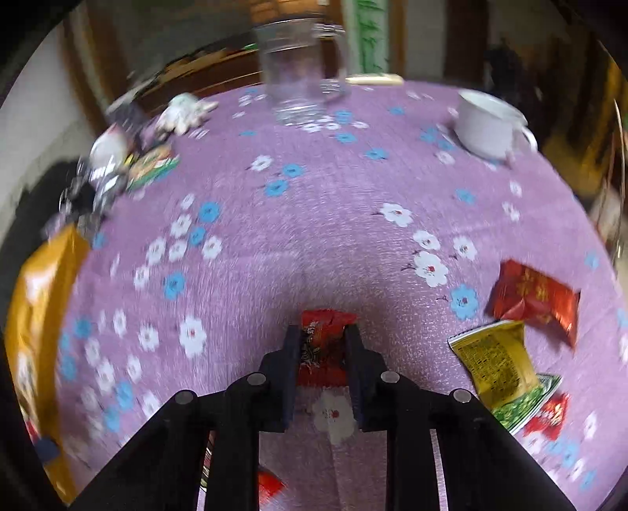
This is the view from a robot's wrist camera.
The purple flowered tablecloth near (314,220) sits 17.7 cm from the camera.
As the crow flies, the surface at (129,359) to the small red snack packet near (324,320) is 14.7 cm.
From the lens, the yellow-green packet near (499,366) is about 9.0 cm away.
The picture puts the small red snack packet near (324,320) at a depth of 12.5 cm.
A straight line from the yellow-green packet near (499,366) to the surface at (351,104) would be 36.5 cm long.
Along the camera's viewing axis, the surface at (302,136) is 25.6 cm out.
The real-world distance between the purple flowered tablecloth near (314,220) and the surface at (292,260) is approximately 3.8 cm.
